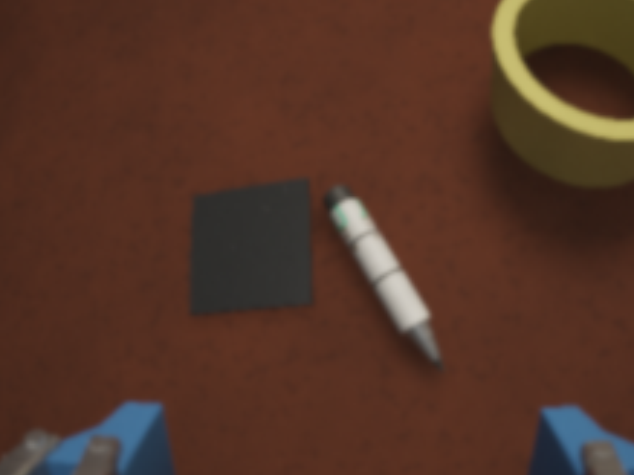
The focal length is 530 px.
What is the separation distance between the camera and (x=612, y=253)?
208mm

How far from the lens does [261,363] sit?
234mm

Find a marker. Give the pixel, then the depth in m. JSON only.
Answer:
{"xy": [383, 270], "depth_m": 0.218}

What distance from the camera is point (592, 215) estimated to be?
216 millimetres

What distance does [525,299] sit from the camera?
212 millimetres

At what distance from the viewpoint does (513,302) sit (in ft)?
0.700

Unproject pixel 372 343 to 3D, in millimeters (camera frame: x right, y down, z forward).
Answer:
(24, 45, 224)

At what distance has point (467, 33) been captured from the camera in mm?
260

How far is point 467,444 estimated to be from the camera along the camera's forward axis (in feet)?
0.657

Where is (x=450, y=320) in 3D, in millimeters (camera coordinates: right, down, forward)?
(57, 34, 218)

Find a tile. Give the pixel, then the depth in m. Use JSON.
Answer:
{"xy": [250, 247], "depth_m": 0.249}

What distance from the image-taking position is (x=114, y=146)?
29.7 centimetres

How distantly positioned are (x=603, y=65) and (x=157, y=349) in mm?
268
